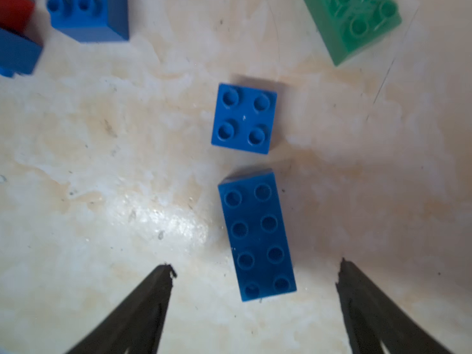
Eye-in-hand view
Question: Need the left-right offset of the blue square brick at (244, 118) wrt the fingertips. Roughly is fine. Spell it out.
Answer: five millimetres to the left

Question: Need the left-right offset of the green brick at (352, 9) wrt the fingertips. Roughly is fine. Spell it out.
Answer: fifty-two millimetres to the right

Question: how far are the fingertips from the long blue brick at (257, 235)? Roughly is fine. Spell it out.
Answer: twenty-eight millimetres

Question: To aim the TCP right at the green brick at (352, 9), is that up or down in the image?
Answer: up

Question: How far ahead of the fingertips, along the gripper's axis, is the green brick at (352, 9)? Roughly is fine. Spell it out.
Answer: seventy-two millimetres

